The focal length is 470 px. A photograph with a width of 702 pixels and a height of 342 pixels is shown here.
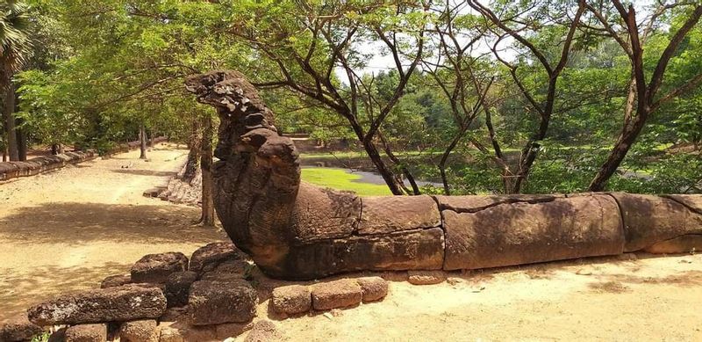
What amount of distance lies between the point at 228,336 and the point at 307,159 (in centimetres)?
3182

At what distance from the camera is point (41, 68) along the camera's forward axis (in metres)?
20.9

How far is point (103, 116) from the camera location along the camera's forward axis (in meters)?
12.2

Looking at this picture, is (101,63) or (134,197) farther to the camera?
(134,197)

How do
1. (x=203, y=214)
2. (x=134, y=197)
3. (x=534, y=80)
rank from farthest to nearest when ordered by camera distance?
(x=134, y=197) > (x=203, y=214) > (x=534, y=80)

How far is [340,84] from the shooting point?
10086 mm

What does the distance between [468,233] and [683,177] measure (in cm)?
494

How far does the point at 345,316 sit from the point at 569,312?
2179mm

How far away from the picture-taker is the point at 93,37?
33.5ft

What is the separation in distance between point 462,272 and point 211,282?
284 centimetres

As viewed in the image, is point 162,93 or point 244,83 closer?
point 244,83

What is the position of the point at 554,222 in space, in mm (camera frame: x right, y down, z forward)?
(2448, 624, 5691)

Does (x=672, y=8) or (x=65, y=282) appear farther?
(x=672, y=8)

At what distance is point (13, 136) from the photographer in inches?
697

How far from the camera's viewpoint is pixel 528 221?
18.6 feet

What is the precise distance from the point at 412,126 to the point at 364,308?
643cm

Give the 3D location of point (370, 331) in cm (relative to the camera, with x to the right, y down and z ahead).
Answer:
(18, 147, 436)

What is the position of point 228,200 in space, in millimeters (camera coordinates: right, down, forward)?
(-1284, 304, 4953)

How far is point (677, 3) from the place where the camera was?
25.4ft

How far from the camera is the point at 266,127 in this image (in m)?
4.70

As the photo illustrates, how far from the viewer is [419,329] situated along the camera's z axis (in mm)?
4363

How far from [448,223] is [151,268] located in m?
3.34

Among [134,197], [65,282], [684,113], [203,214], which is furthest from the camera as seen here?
[134,197]
